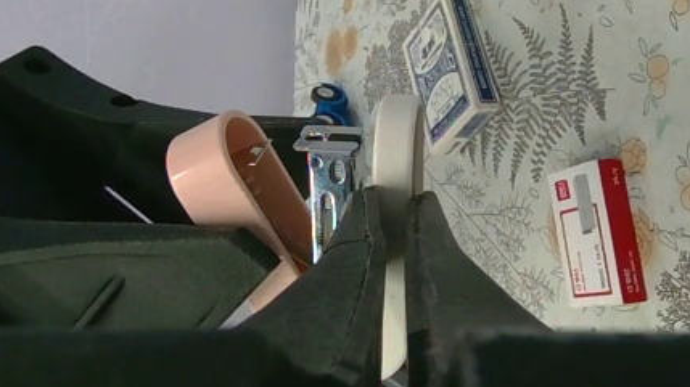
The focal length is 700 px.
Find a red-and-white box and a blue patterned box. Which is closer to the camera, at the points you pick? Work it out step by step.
Red-and-white box: pixel (587, 187), depth ~ 33.4 cm
Blue patterned box: pixel (444, 57), depth ~ 44.6 cm
Comparison: 33.4 < 44.6
Closer: red-and-white box
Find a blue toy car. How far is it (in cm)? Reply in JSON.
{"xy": [327, 97], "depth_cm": 63.0}
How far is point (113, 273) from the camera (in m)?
0.154
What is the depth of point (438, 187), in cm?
49.1
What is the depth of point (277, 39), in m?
0.823
